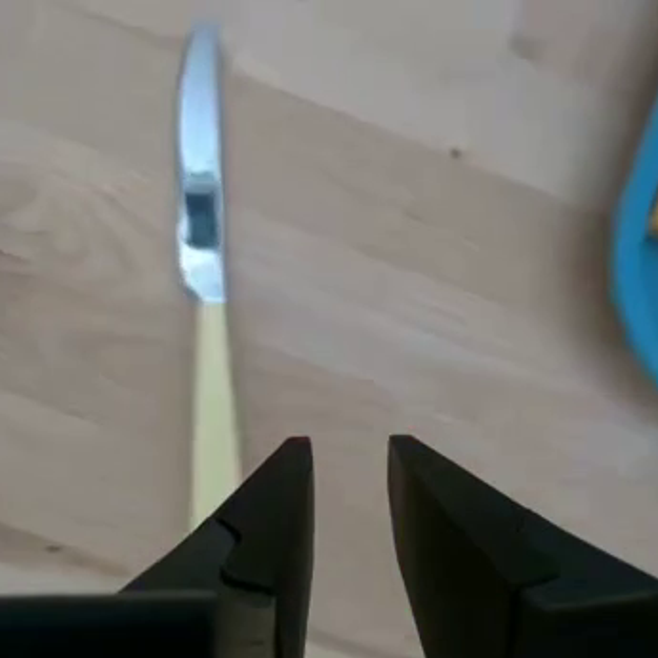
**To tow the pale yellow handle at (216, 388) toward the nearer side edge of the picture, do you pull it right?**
no

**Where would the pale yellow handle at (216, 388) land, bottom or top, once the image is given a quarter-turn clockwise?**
top

